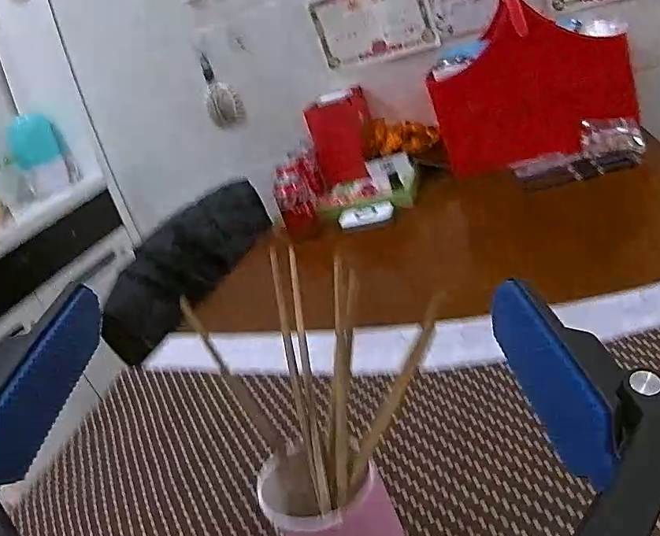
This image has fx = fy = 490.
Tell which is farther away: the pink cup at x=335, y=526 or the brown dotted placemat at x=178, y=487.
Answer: brown dotted placemat
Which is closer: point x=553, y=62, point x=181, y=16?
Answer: point x=553, y=62
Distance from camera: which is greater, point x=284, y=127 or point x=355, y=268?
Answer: point x=284, y=127
